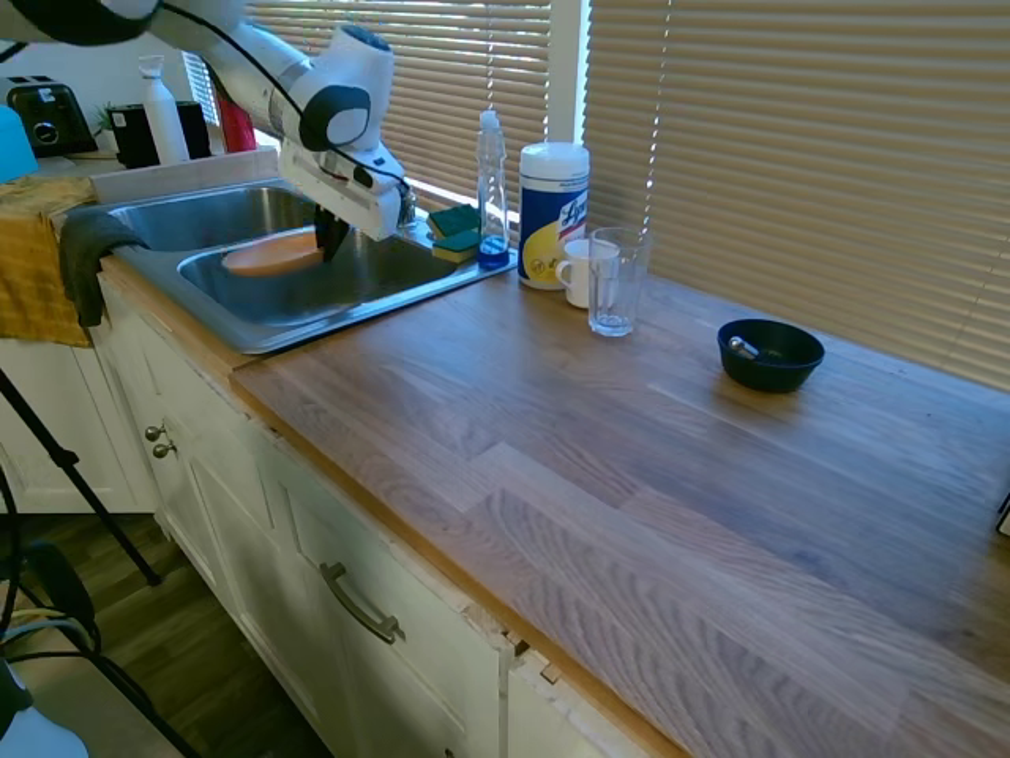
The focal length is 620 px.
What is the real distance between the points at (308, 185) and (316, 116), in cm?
21.7
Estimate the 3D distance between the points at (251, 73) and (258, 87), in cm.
1.6
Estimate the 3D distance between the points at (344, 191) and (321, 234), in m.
0.10
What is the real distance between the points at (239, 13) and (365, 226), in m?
0.39
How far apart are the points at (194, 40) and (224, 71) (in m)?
0.21
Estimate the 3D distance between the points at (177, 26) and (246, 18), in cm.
5.8
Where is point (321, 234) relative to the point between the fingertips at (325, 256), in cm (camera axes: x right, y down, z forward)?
0.3, -2.7, -3.4
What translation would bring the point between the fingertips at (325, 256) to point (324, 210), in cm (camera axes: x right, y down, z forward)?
1.6, -5.6, -6.2
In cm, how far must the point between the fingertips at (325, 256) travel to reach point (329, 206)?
10.3
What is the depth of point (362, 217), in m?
0.89
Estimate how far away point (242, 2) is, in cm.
51.0
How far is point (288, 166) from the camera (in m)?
0.91
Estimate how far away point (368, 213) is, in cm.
88.0
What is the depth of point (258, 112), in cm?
73.2
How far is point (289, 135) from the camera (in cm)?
73.0
